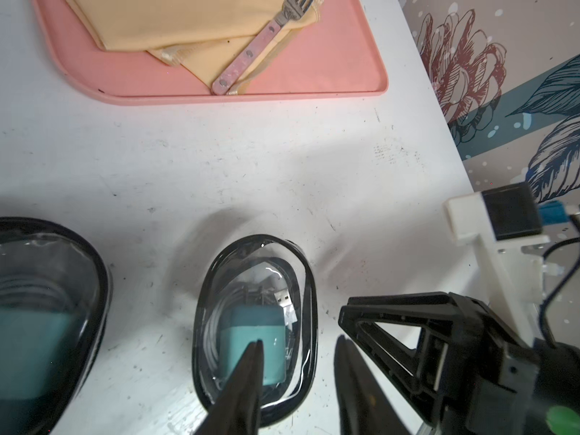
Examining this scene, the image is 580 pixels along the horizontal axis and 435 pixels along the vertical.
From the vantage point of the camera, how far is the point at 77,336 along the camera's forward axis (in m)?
0.122

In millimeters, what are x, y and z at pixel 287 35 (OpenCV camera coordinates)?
(-3, -196, 277)

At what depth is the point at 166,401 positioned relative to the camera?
0.529 ft

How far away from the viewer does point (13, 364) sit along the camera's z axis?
110 millimetres

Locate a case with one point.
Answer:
[250,270]

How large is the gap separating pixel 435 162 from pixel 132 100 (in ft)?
1.425

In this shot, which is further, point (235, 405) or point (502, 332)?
point (502, 332)

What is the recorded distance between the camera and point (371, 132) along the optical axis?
334 millimetres

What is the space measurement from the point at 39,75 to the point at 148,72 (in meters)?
0.063

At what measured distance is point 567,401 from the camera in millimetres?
123

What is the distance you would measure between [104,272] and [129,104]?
4.68 inches

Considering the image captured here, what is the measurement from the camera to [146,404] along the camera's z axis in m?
0.156

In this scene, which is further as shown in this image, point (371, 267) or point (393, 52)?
point (393, 52)

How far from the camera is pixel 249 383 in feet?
0.243

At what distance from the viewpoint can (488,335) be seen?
13.9cm

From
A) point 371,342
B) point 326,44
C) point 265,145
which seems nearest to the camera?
point 371,342

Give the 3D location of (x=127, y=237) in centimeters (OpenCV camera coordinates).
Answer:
(-10.8, 1.2, 16.8)
